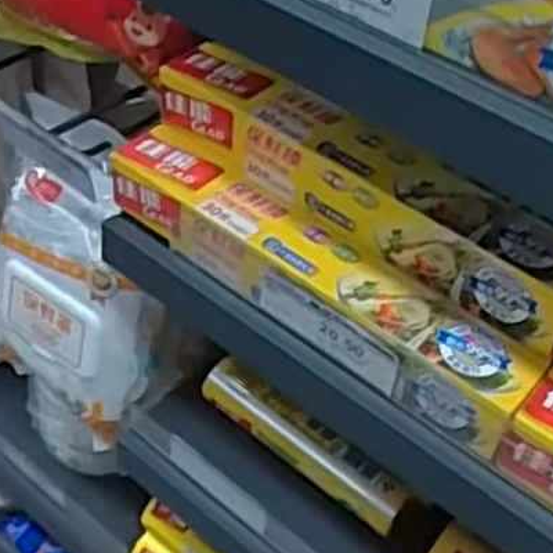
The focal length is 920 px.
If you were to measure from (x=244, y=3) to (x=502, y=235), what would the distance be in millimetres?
195

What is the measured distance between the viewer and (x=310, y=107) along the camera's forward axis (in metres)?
0.599

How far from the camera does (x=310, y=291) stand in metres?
0.548

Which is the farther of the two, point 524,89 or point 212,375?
point 212,375

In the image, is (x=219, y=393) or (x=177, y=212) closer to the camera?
(x=177, y=212)

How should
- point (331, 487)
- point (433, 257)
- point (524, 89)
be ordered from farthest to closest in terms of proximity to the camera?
point (331, 487), point (433, 257), point (524, 89)

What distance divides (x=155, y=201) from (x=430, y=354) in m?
0.217

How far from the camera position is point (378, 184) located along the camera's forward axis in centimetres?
55.0

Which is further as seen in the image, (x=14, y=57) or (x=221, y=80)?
(x=14, y=57)

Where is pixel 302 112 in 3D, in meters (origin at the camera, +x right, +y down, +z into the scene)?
(0.017, -0.107, 0.598)

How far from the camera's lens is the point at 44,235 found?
2.513 ft

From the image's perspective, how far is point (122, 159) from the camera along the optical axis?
2.033 ft

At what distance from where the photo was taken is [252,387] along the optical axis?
31.83 inches

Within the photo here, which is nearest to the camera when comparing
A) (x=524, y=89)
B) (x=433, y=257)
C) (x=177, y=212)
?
(x=524, y=89)

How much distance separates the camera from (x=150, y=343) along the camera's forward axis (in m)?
0.803

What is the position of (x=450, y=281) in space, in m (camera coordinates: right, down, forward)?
(0.103, 0.003, 0.546)

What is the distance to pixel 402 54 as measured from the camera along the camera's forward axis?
0.402 m

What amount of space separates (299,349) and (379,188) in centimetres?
11.2

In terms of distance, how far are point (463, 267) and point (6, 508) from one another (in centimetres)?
88.6

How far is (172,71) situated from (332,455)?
34.2 cm

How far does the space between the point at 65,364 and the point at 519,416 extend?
434 mm

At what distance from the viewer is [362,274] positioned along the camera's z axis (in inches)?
22.07

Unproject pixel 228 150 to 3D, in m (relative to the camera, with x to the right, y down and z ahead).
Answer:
(-0.032, -0.086, 0.624)
